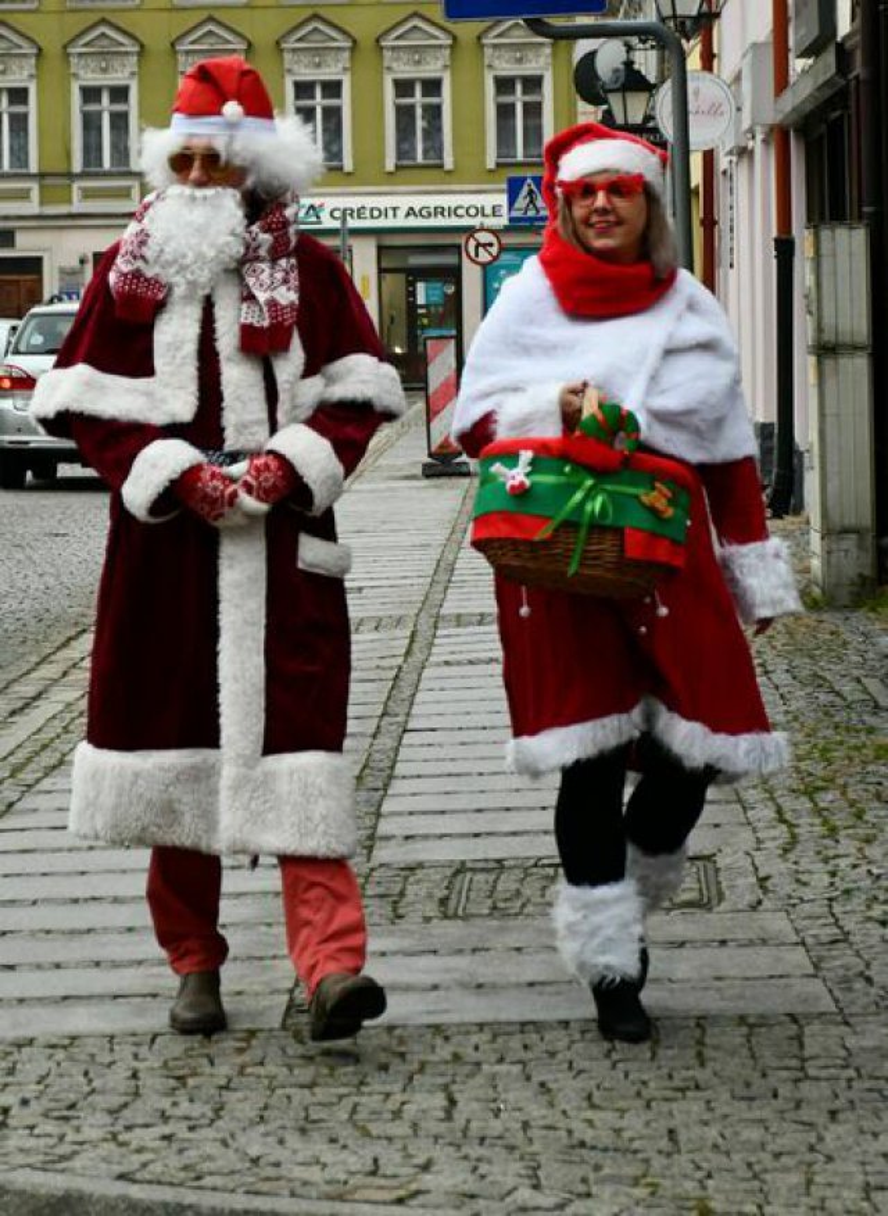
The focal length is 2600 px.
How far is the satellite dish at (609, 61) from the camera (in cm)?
1968.8
